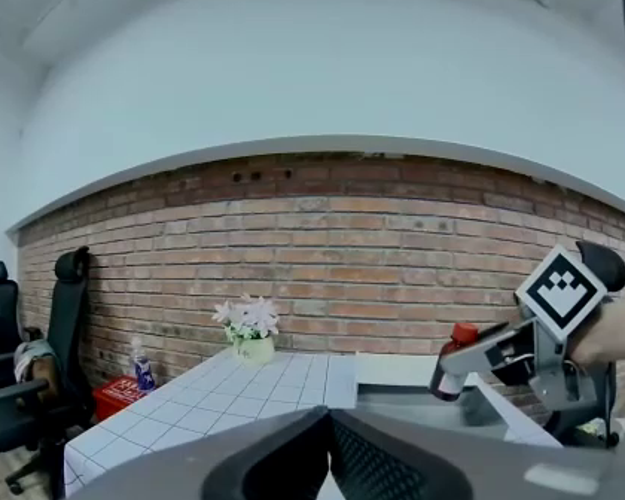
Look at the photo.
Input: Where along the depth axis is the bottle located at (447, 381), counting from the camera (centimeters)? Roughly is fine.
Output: The camera is separated from the bottle located at (447, 381) by 22 centimeters.
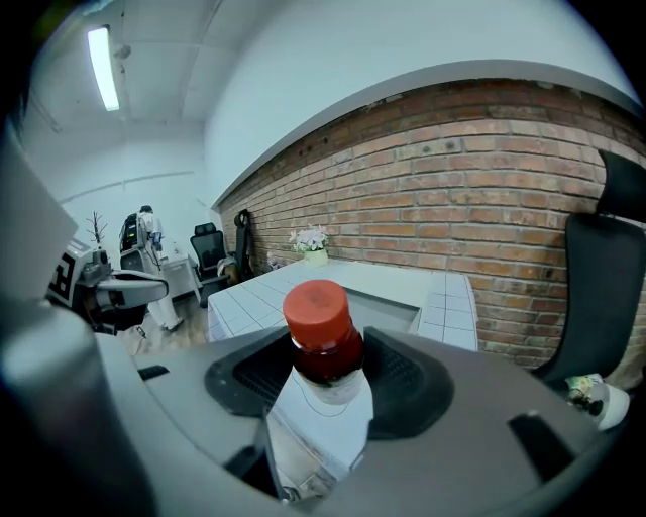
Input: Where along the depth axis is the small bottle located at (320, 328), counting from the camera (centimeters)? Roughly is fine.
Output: The camera is separated from the small bottle located at (320, 328) by 7 centimeters.
